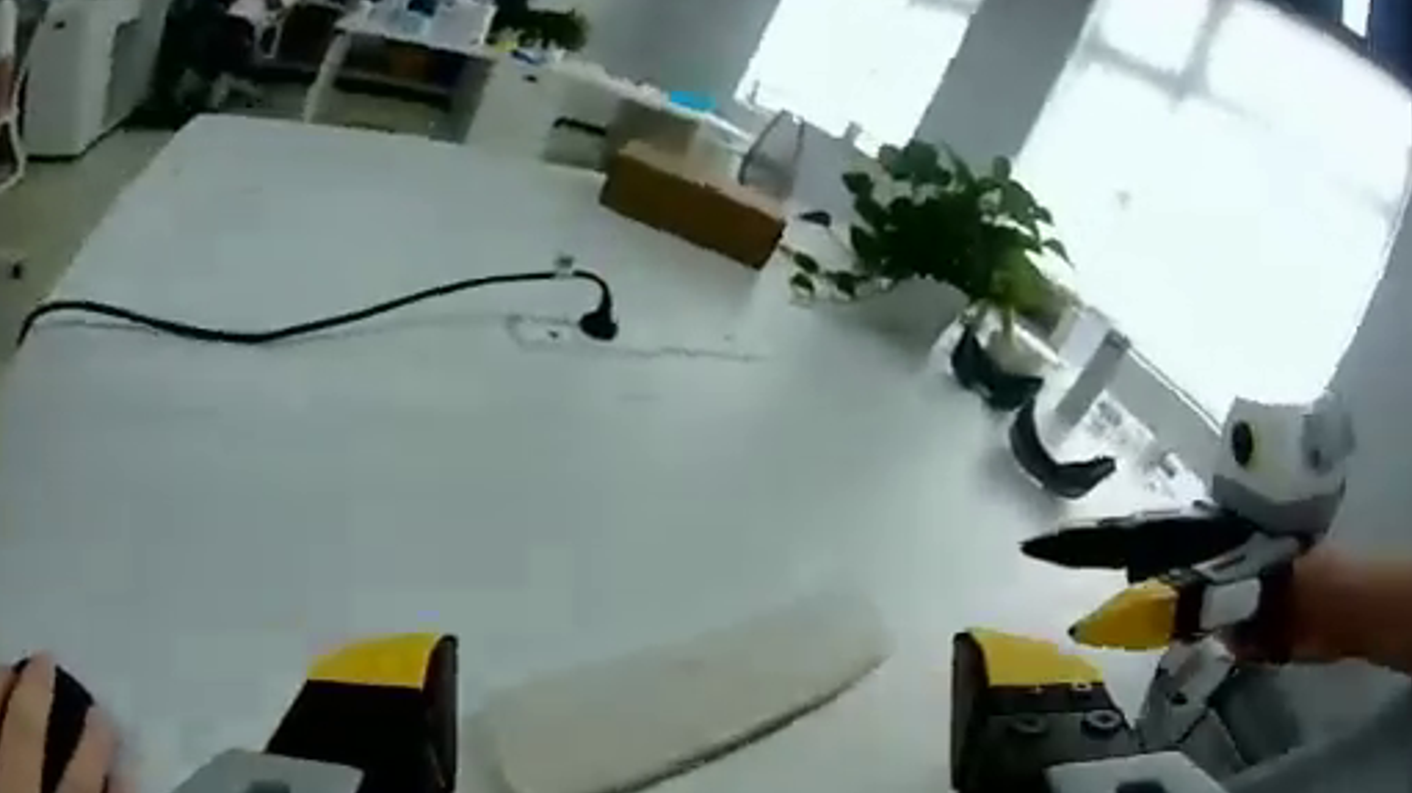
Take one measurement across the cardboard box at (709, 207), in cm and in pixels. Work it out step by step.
Physical size: about 29.5 cm
Edge pixels: (612, 168), (781, 237)
Size in the image = sqrt((781 - 612)^2 + (237 - 168)^2) = 183 px
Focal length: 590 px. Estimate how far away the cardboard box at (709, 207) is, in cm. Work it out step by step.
Distance = focal length * physical size / size in the image = 590 * 29.5 / 183 = 95.1 cm
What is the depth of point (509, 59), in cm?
236.2
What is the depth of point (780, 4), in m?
3.954
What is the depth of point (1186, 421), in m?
1.741
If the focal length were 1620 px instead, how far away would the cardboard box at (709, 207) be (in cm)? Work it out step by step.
Distance = focal length * physical size / size in the image = 1620 * 29.5 / 183 = 261.1 cm
